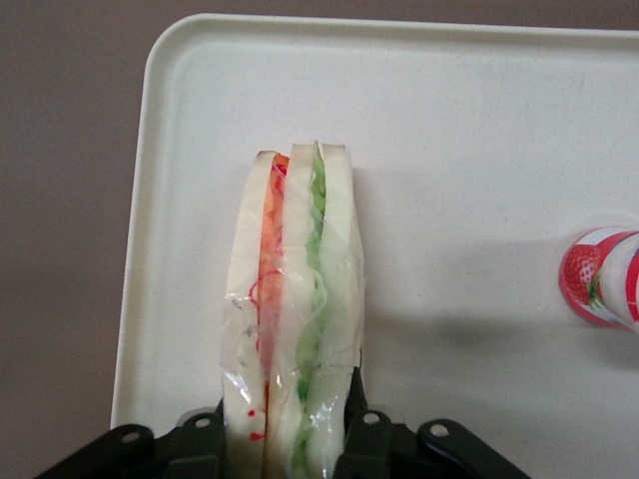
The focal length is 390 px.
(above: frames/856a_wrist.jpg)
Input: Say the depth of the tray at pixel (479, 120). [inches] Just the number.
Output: 7.8
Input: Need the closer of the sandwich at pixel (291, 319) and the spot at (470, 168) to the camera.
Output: sandwich at pixel (291, 319)
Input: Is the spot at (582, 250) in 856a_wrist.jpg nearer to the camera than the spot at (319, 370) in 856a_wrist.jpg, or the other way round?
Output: spot at (319, 370) in 856a_wrist.jpg
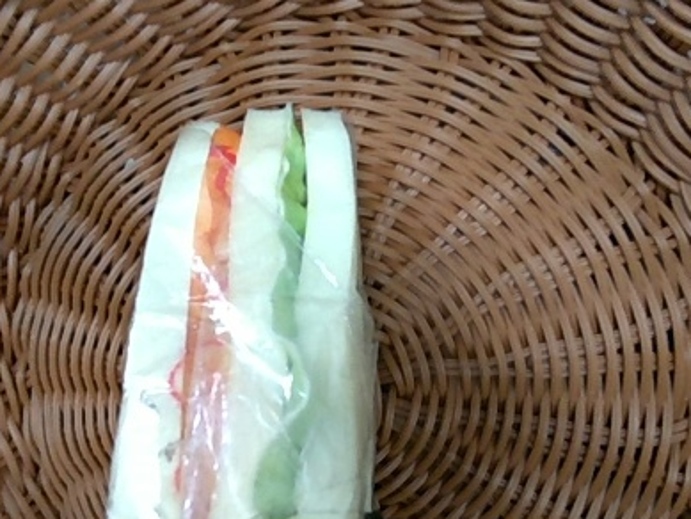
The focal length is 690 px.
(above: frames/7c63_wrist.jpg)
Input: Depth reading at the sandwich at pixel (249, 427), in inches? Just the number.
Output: 5.0
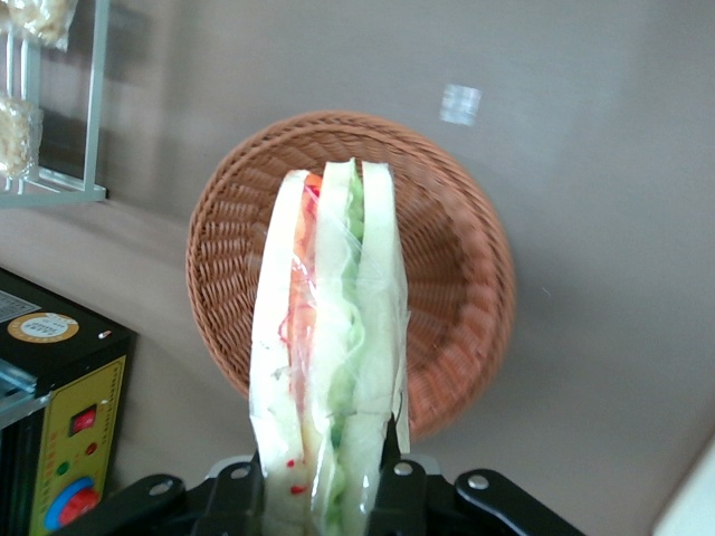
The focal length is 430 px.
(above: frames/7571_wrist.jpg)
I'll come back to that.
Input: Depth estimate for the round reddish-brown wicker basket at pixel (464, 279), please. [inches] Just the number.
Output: 14.9
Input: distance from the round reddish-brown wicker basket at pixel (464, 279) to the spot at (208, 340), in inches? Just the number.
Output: 9.8
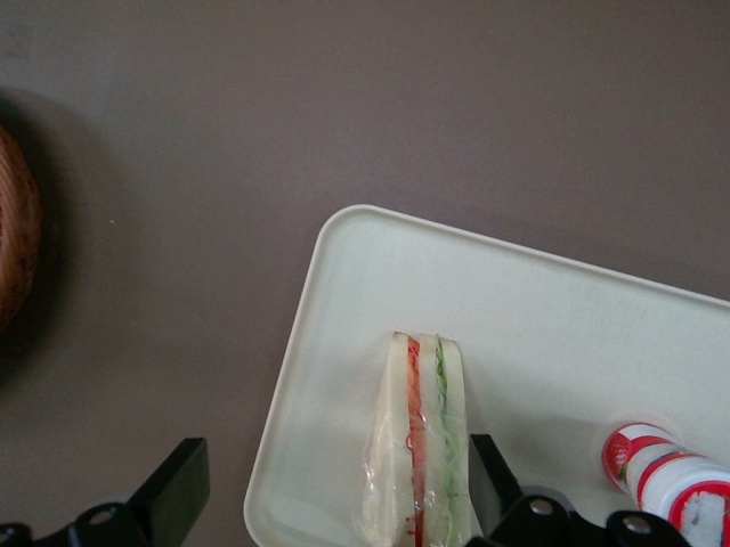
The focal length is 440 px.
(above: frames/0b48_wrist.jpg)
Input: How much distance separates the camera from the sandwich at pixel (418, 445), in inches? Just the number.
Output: 9.7
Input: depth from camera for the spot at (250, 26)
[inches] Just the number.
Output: 13.3
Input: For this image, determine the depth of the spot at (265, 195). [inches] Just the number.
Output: 13.2
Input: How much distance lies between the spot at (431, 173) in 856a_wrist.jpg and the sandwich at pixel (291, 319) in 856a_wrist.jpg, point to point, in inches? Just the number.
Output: 4.7
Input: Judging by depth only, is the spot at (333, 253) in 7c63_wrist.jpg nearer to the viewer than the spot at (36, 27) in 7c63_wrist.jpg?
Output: Yes
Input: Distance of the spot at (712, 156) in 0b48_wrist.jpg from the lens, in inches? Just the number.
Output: 11.5
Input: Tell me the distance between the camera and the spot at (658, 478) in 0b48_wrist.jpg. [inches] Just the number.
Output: 9.0
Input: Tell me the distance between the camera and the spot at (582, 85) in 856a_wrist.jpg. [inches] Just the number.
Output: 7.6
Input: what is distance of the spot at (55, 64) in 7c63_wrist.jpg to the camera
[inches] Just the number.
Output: 7.9
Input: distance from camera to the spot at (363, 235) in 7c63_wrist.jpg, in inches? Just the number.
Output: 8.3
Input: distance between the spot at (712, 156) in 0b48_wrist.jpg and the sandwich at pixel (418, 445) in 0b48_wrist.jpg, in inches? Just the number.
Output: 10.6
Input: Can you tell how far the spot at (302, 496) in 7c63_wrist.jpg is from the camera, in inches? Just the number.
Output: 4.9
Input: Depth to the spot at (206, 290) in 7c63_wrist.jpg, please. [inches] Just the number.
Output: 5.6
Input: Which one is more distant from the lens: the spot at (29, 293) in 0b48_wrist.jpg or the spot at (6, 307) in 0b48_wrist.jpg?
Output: spot at (29, 293) in 0b48_wrist.jpg
